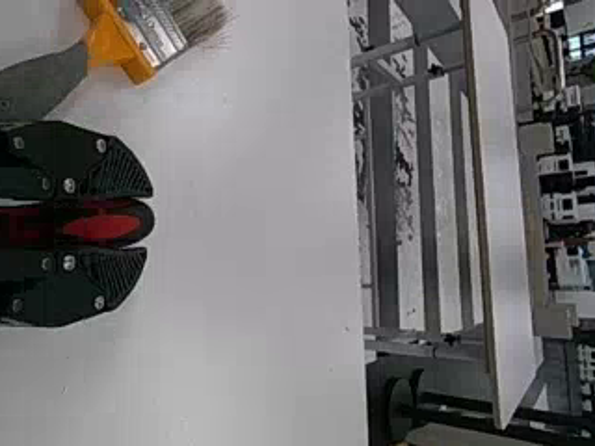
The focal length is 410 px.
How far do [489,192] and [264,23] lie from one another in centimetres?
84.7

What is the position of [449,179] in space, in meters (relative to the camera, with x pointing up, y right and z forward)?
(0.361, 1.242, 3.393)

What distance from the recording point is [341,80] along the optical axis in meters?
0.427

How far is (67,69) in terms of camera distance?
0.595 ft

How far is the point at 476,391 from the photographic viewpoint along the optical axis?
3.373m

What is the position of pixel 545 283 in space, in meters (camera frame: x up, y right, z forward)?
(-1.017, 4.160, 6.984)

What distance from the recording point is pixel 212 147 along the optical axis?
0.900 ft

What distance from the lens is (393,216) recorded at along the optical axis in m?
2.422

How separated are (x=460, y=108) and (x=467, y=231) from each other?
1178mm

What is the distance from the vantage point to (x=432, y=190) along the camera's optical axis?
304.5cm

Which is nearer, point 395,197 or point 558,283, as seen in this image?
point 395,197

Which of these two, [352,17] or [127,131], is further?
[352,17]

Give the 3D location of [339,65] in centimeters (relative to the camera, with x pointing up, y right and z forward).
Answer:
(16.6, 4.3, 42.7)

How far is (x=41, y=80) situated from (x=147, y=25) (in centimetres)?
7.3

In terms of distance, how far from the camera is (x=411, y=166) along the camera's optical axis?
273.6cm

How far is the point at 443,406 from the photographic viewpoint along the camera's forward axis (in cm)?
242.4

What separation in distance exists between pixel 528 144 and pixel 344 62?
21.572 feet

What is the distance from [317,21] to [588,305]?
10.730 m

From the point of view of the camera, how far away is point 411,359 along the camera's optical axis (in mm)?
2493

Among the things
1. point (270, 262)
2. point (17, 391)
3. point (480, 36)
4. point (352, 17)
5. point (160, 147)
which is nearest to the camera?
point (17, 391)

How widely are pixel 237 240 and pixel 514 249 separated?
44.31 inches

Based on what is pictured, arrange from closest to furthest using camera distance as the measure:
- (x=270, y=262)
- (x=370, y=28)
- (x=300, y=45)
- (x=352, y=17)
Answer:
(x=270, y=262) < (x=300, y=45) < (x=352, y=17) < (x=370, y=28)

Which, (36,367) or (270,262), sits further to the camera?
(270,262)
